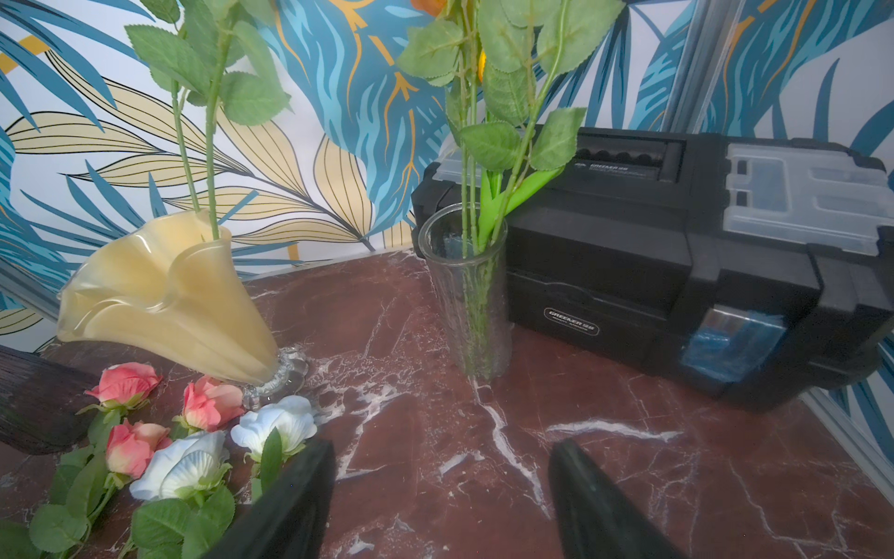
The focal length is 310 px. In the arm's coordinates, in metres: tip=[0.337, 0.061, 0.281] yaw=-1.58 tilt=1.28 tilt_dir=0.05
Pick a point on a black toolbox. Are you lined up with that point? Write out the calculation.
Black toolbox: pixel (700, 255)
Spot straight below the gripper: below the picture
Error right in the picture ≈ 0.188 m
Error up in the picture ≈ 0.155 m
Picture right, in the arm's axes = (cos(yaw), sin(yaw)) = (cos(-1.58), sin(-1.58)) = (-0.009, -1.000)
Picture up, in the arm's axes = (-sin(yaw), cos(yaw)) = (1.000, -0.009)
Move = error right × picture right + error up × picture up = 0.188 × (-0.009, -1.000) + 0.155 × (1.000, -0.009) = (0.153, -0.189) m
New position = tip + move = (0.337, 0.061) + (0.153, -0.189) = (0.490, -0.128) m
Length of the move = √(0.153² + (-0.189)²) = 0.243 m
Lined up (within 0.02 m)? 0.243 ≥ 0.02, so no
